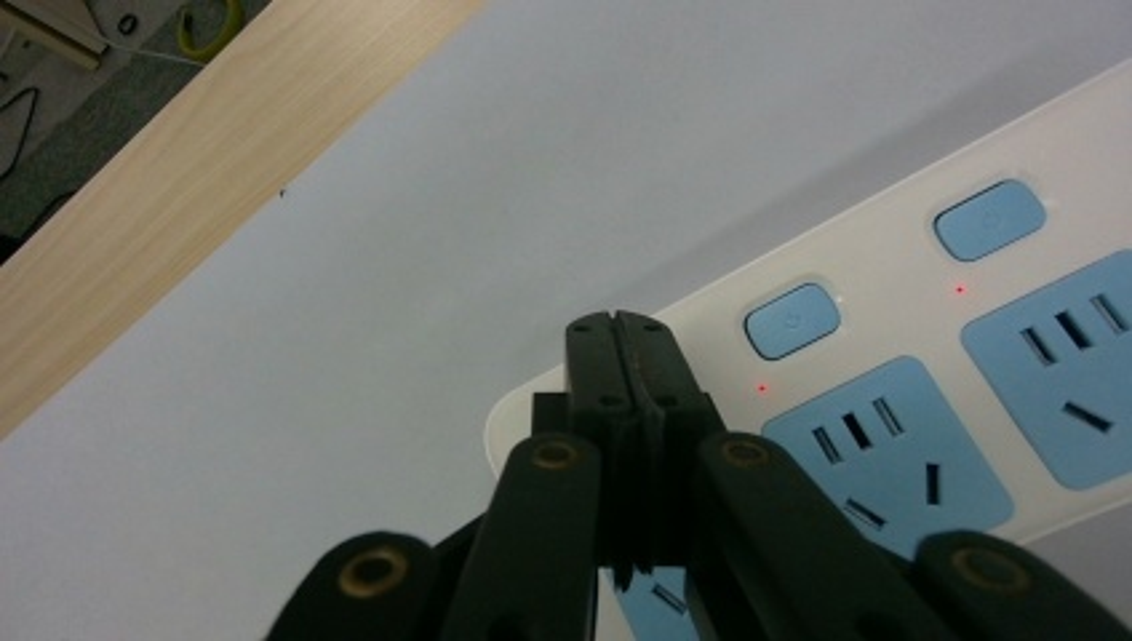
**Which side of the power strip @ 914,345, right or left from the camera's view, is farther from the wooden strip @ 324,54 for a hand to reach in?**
Right.

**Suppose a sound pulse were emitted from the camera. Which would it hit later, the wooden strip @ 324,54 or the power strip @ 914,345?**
The wooden strip.

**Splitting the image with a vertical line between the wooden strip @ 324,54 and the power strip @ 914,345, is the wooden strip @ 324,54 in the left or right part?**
Left.

